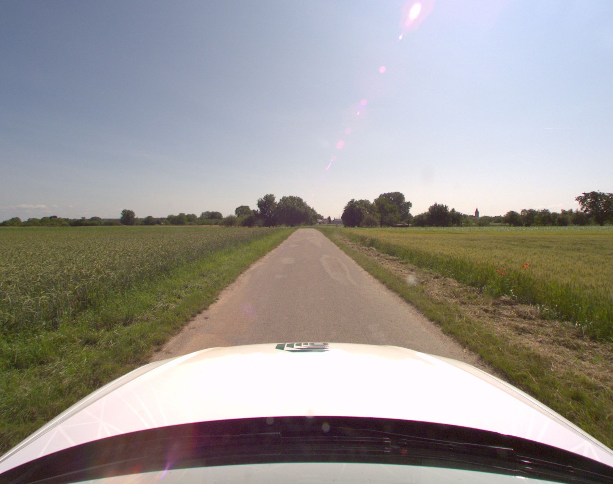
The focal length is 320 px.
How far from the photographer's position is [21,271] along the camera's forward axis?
530 centimetres

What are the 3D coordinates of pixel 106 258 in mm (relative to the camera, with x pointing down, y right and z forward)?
(403, -4904, 7836)

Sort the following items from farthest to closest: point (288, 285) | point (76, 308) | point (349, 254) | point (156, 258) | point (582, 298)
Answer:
1. point (349, 254)
2. point (156, 258)
3. point (288, 285)
4. point (76, 308)
5. point (582, 298)

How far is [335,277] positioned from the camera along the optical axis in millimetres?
8996

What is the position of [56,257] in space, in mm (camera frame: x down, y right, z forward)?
(387, -6369, 8114)

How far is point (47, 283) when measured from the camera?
5224mm

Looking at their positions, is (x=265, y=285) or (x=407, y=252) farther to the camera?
(x=407, y=252)

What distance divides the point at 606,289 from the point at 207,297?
254 inches

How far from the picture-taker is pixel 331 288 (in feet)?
24.8

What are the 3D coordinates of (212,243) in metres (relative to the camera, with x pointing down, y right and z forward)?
(0.05, -4.02, 13.69)

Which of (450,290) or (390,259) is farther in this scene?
(390,259)

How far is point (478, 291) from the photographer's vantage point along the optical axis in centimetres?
667

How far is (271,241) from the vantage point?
2286 cm

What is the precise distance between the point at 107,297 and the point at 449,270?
7758mm

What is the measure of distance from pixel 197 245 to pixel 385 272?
288 inches

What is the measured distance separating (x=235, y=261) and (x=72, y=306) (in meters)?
7.26

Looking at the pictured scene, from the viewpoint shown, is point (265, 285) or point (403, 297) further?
point (265, 285)

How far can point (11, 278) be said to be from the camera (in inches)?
193

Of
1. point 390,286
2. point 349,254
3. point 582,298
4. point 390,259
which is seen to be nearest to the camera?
point 582,298

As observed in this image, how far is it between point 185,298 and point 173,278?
2050 millimetres

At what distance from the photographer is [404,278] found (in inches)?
338

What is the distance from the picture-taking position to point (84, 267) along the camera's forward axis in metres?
6.40

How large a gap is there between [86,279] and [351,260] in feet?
29.3
